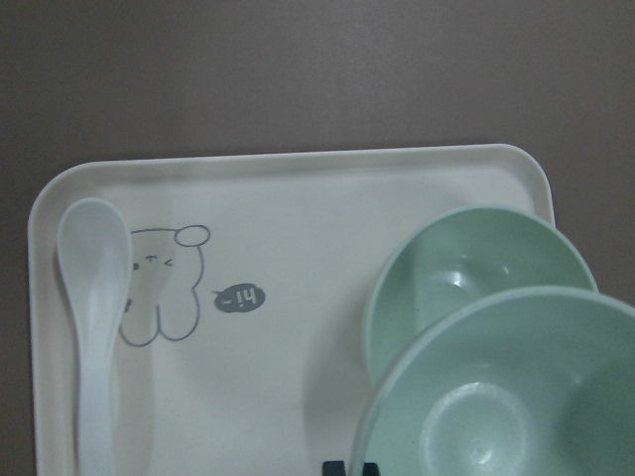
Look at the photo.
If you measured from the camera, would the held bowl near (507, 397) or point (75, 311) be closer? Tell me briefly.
The held bowl near (507, 397).
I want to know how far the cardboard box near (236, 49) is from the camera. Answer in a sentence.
The camera can't see the cardboard box from here.
